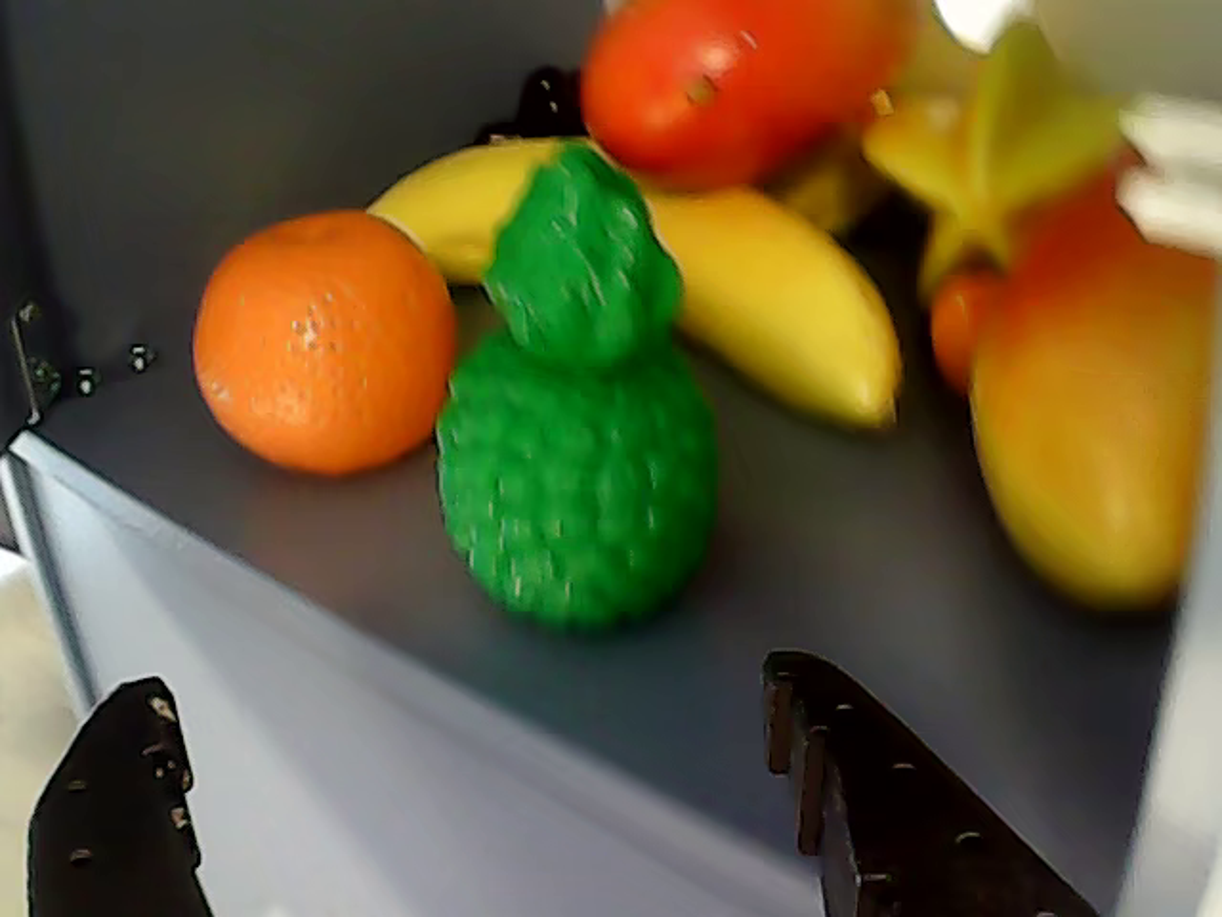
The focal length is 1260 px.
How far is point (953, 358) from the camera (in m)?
0.231
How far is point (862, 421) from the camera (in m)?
0.231
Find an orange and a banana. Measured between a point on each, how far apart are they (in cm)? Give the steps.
Orange: pixel (325, 325), depth ≈ 22.1 cm
Banana: pixel (778, 300), depth ≈ 24.4 cm
Difference in the image plane ≈ 8.3 cm
Depth difference = 24.4 - 22.1 = 2.3 cm
Distance = sqrt(difference in the image plane^2 + depth difference^2) = sqrt(8.3^2 + 2.3^2) = 8.6 cm
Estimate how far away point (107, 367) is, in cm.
27.9
